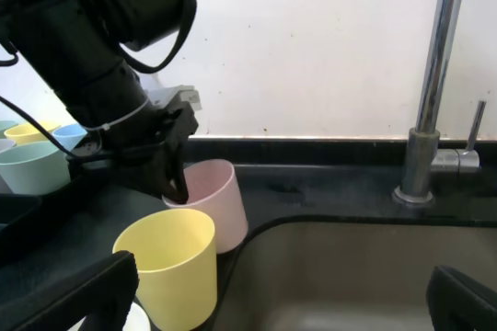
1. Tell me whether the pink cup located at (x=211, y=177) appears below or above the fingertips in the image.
In the image, the pink cup located at (x=211, y=177) is above the fingertips.
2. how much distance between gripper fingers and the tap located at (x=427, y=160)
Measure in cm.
roughly 36.3 cm
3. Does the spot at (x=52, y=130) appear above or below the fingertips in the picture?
The spot at (x=52, y=130) appears above the fingertips in the picture.
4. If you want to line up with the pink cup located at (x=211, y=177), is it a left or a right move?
I'm going with left.
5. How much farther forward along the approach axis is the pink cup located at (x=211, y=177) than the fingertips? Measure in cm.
20.1 cm in the pointing direction.
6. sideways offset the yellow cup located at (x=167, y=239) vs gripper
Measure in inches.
I'd say 4.5 in left.
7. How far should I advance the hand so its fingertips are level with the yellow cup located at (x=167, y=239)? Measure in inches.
Something like 4.7 in.
